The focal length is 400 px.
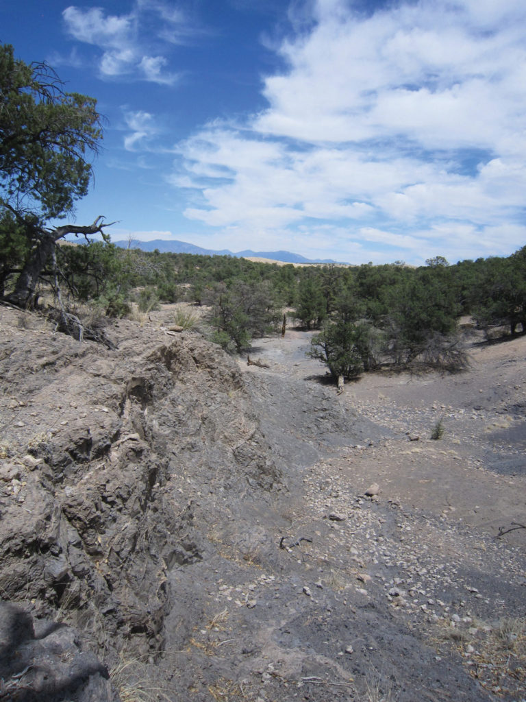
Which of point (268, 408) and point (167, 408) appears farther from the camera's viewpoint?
point (268, 408)

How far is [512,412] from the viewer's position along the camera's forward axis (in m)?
11.5

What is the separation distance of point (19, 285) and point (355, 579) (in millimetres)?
5975

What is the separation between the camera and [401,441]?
10.3 meters

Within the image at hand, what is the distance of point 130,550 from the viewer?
3.42m

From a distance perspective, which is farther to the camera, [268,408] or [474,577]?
[268,408]

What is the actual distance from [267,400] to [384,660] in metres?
7.19

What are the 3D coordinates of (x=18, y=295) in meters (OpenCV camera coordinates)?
(-3.40, -0.77, 5.61)

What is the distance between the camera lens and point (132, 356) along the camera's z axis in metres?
5.92

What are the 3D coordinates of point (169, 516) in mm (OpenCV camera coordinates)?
(-1054, 1865, 4539)

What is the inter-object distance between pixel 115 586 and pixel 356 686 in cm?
203

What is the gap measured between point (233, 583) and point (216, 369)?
12.8 feet

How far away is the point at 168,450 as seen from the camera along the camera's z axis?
568 centimetres

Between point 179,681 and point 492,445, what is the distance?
959 centimetres

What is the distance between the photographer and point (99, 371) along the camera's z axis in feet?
15.9

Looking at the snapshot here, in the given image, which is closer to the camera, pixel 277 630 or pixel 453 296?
pixel 277 630

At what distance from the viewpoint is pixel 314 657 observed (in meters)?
3.37

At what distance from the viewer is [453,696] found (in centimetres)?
318

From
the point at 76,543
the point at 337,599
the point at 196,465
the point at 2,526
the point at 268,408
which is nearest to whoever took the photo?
the point at 2,526

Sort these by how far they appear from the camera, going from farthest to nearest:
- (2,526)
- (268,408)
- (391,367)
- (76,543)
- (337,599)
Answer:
(391,367) > (268,408) > (337,599) > (76,543) > (2,526)

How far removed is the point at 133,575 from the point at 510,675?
3.34 m

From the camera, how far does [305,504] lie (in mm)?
7215

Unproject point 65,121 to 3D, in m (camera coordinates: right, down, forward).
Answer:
(-2.79, -3.23, 5.68)
